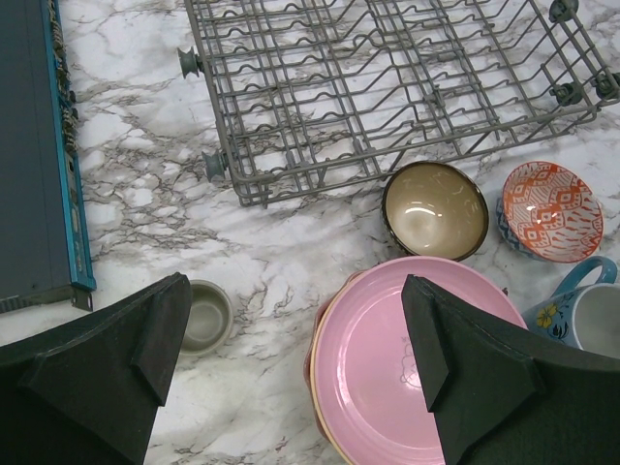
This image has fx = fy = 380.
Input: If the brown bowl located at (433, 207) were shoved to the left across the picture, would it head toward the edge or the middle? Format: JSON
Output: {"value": "the middle"}
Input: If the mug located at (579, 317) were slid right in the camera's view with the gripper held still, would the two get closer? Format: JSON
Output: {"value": "no"}
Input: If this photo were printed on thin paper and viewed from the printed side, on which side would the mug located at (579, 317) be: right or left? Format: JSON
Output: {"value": "right"}
